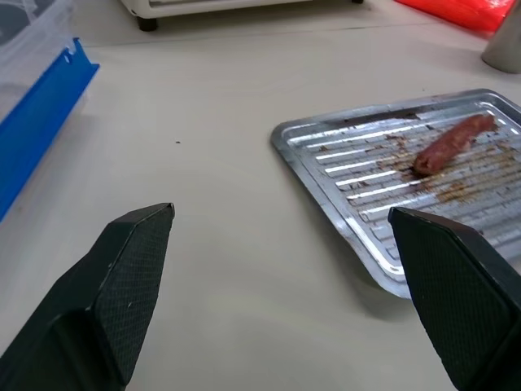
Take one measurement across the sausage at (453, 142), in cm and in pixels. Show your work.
True size ≈ 1.8 cm
Edge pixels: (445, 132), (460, 152)
Apparent size = √((460 - 445)² + (152 - 132)²) = 25 px
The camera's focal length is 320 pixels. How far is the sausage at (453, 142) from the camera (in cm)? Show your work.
Distance = focal length × true size / apparent size = 320 × 1.8 / 25 = 23.0 cm
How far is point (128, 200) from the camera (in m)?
0.18
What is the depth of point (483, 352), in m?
0.06
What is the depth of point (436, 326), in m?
0.07
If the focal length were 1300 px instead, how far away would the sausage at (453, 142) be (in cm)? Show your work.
Distance = focal length × true size / apparent size = 1300 × 1.8 / 25 = 93.6 cm
